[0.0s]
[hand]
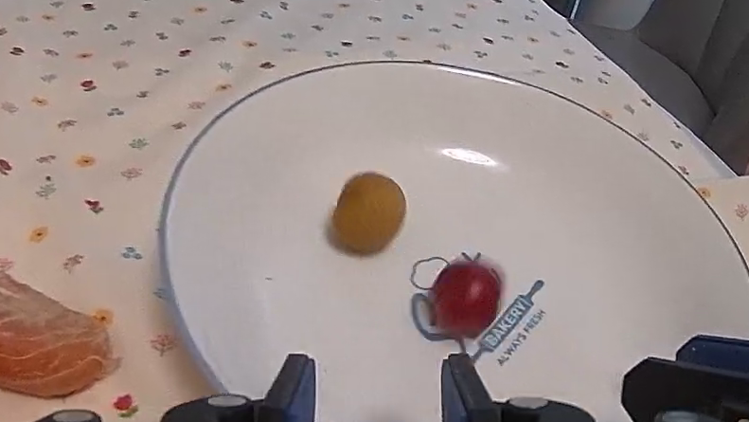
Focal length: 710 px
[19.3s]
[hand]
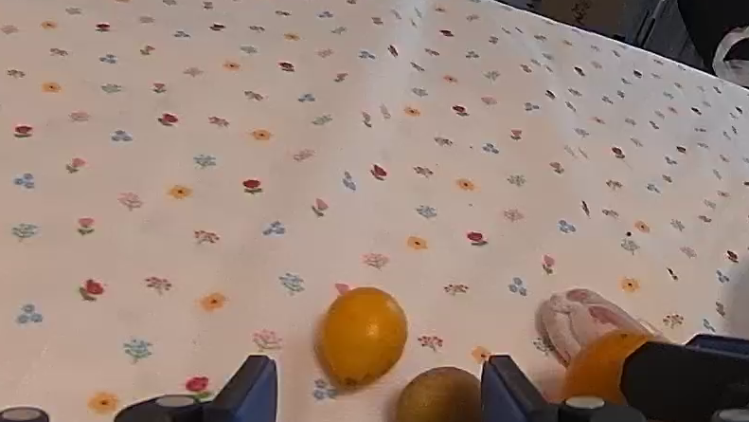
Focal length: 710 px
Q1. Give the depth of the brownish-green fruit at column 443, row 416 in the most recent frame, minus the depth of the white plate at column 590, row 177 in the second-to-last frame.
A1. -0.113 metres.

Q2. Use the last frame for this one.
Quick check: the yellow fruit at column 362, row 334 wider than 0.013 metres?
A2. Yes.

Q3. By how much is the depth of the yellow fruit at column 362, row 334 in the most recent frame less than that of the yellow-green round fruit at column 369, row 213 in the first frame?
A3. 0.056 metres.

